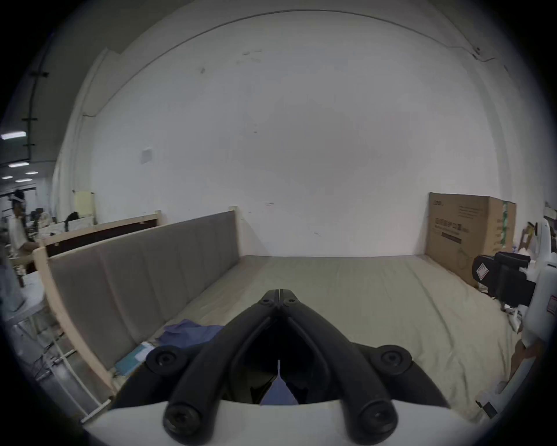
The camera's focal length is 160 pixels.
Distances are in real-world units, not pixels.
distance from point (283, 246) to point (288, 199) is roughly 0.337 m
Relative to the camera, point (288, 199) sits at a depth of 1.132 m.
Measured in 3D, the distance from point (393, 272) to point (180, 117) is 2.086 m.
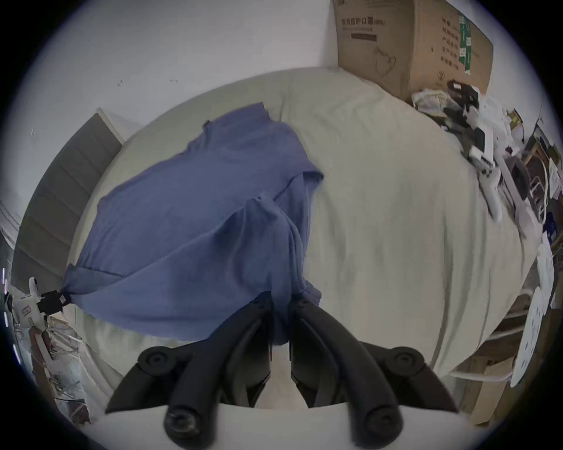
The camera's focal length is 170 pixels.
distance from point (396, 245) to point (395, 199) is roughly 0.065 m
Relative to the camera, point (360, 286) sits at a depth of 0.143 m.
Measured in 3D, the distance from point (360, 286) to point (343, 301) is 0.023 m.
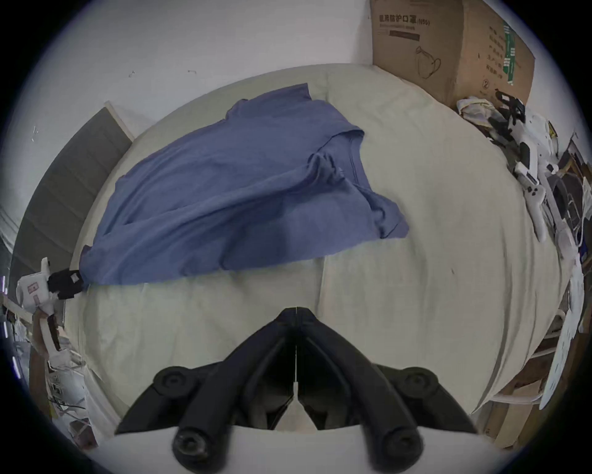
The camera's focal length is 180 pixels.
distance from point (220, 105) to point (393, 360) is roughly 0.685 m
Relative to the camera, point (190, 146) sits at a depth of 0.310 m.
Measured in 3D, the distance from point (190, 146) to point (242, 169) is 0.210 m.
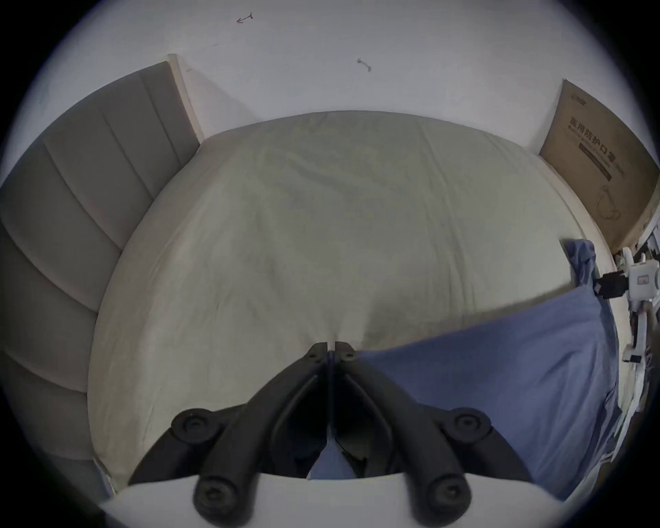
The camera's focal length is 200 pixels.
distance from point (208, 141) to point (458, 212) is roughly 0.740 m
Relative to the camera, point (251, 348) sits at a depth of 0.155 m.
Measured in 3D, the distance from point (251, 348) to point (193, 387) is 0.079 m.
